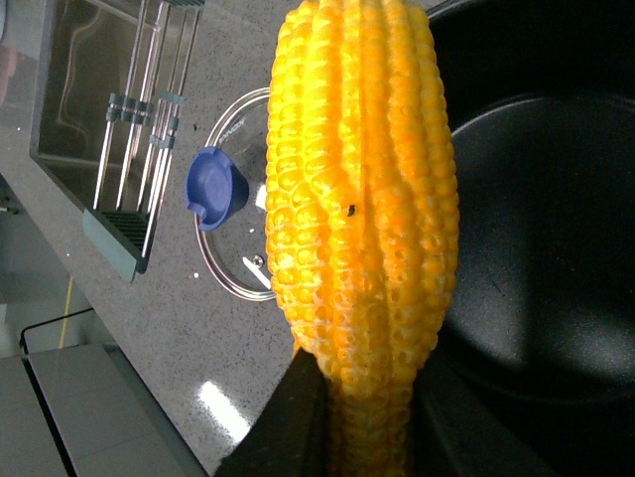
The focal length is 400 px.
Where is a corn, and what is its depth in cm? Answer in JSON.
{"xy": [362, 231], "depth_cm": 7.3}
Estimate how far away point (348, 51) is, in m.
0.081
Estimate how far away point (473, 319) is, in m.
0.212
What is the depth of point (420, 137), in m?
0.078
